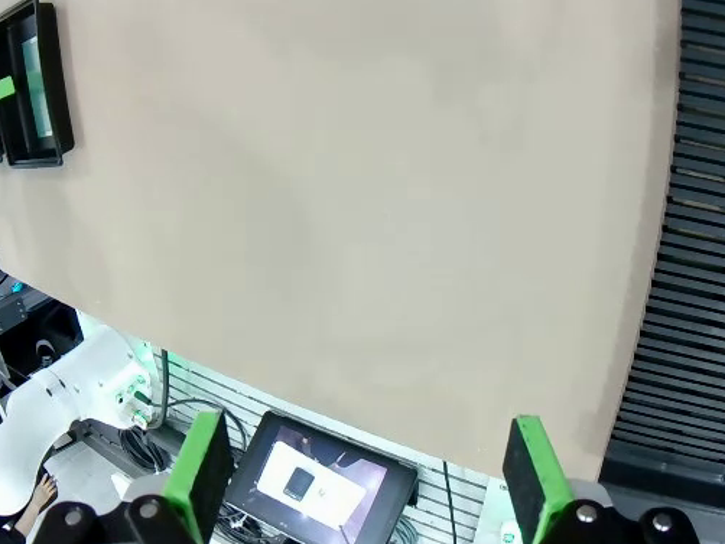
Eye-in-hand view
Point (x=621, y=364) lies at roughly 0.300 meters from the camera.
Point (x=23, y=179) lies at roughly 0.584 meters from the camera.
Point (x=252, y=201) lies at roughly 0.397 meters from the camera.
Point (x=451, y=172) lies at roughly 0.308 meters from the camera.
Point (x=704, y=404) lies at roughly 0.256 meters from the camera.
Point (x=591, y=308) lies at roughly 0.297 meters from the camera.
